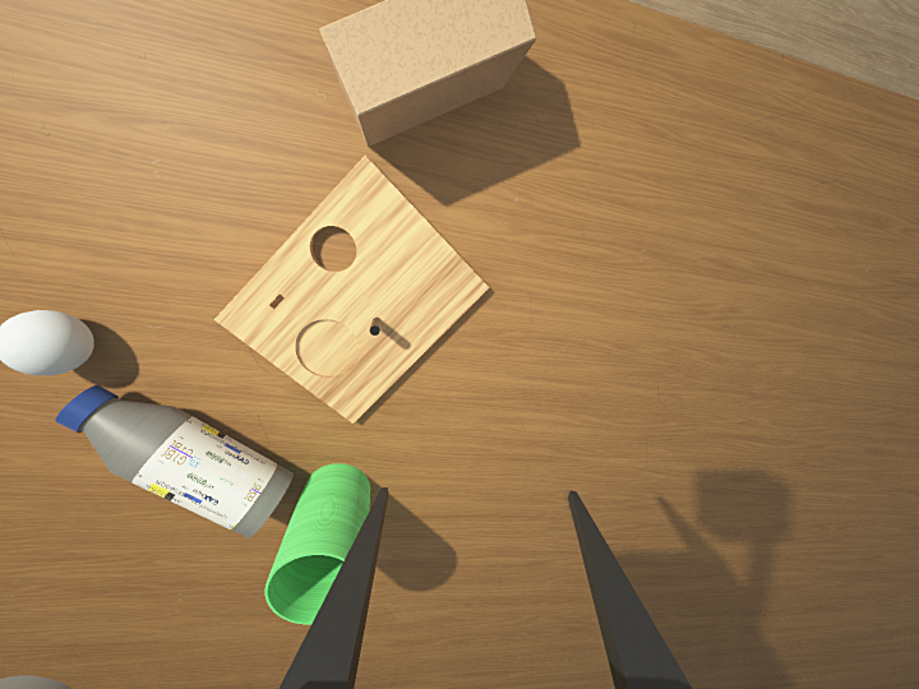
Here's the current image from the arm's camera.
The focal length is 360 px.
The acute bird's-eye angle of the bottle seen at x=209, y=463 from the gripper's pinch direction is 41°.
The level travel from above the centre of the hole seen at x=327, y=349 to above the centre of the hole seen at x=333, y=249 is 7.6 centimeters.
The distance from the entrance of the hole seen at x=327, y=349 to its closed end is 0.3 centimeters.
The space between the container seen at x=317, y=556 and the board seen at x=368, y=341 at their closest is 4.4 centimeters.
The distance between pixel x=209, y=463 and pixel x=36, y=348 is 12.0 centimeters.
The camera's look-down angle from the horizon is 71°.
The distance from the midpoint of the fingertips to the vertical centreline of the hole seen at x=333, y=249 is 10.9 centimeters.
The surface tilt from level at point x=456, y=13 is 0°.
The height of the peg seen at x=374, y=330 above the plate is 2.8 centimeters.
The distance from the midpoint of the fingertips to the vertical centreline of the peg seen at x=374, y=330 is 5.2 centimeters.
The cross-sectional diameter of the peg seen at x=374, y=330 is 0.7 centimeters.
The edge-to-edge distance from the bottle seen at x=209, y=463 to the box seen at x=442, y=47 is 23.3 centimeters.
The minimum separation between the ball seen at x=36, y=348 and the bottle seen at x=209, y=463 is 1.5 centimeters.
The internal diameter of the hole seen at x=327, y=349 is 4.7 centimeters.
